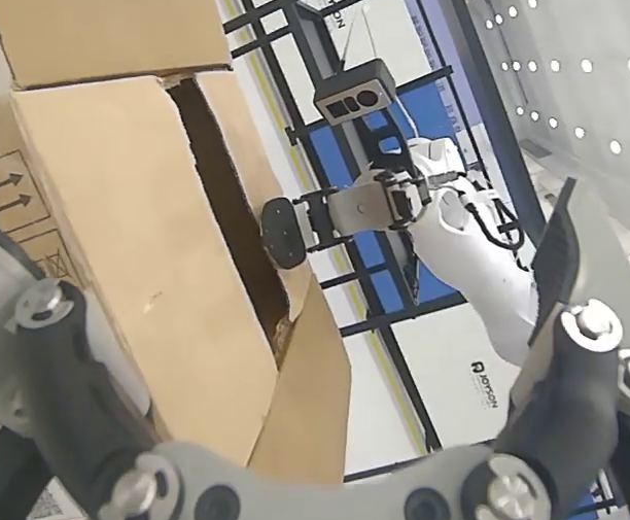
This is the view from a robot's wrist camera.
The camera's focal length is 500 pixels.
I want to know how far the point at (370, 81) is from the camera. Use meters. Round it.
Around 0.39 meters.
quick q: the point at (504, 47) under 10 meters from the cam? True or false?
True.
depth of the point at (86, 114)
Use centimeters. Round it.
Around 23 centimeters.
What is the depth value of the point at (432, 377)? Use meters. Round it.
Around 3.45 meters.
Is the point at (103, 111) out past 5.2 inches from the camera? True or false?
True.
